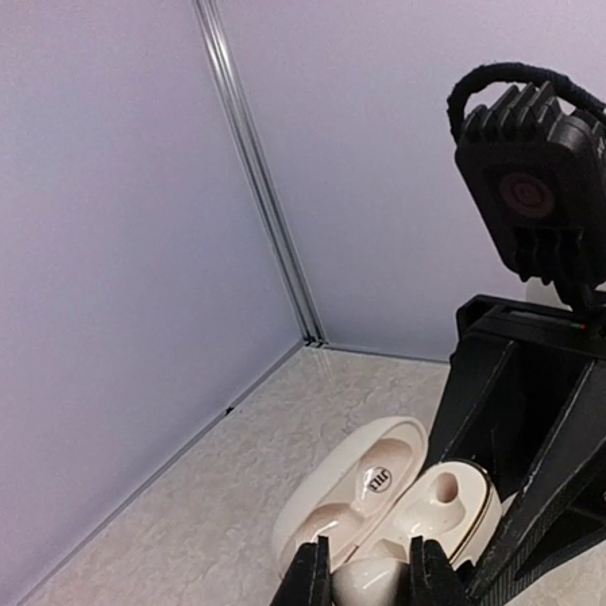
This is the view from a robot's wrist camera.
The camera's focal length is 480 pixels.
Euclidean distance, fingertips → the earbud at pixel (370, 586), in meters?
0.007 m.

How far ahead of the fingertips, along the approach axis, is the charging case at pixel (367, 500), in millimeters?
21 mm.

